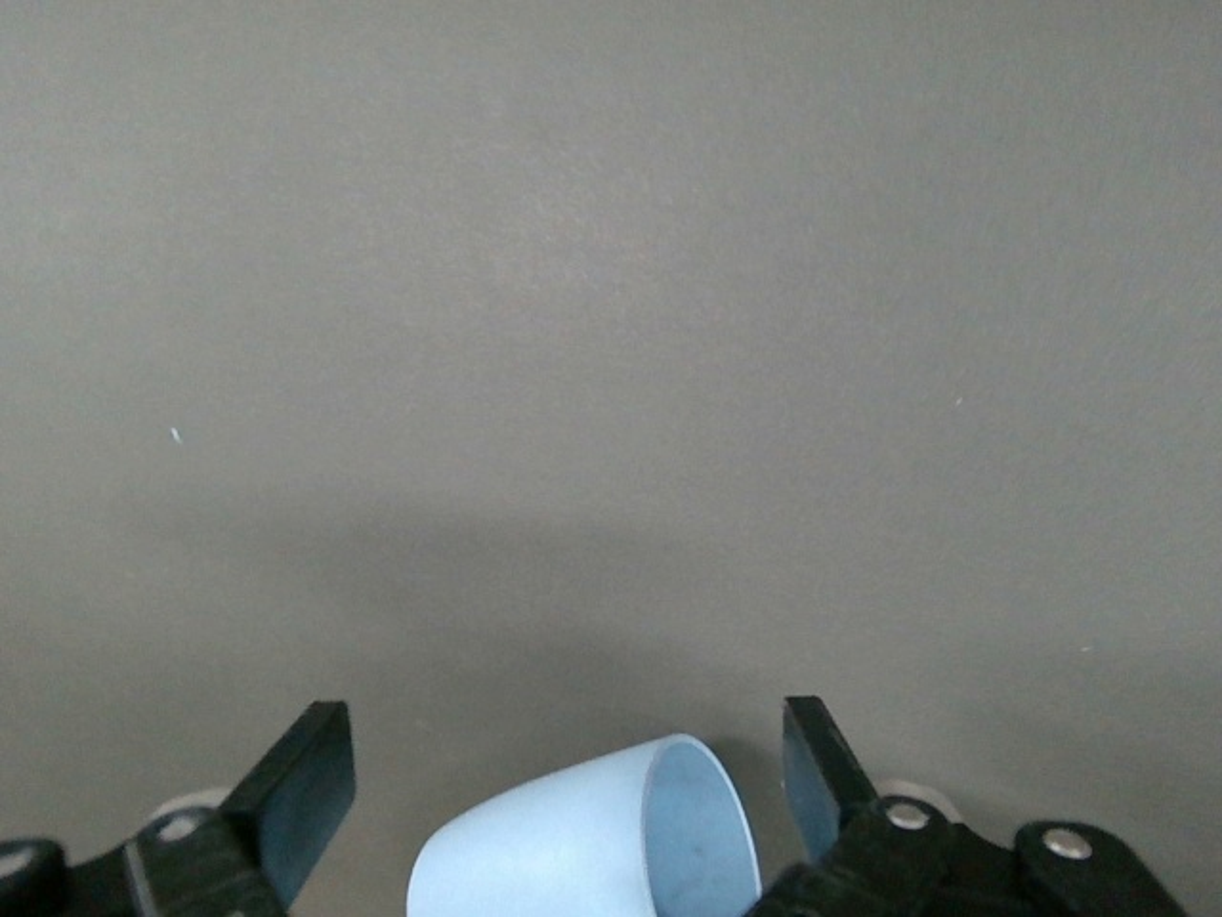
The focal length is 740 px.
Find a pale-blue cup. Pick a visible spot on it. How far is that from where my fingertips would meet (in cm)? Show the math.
Where the fingertips would meet: pixel (570, 746), depth ≈ 16.4 cm
Pale-blue cup: pixel (594, 841), depth ≈ 21.5 cm
Forward = object depth - fingertip depth = 21.5 - 16.4 = 5.1 cm
Right of the fingertips ≈ 0.4 cm
Down from the fingertips ≈ 4.7 cm
Distance = √(forward² + right² + down²) = √(5.1² + 0.4² + 4.7²) = 6.9 cm
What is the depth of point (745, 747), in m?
0.266
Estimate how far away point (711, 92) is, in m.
0.258
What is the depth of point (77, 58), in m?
0.361
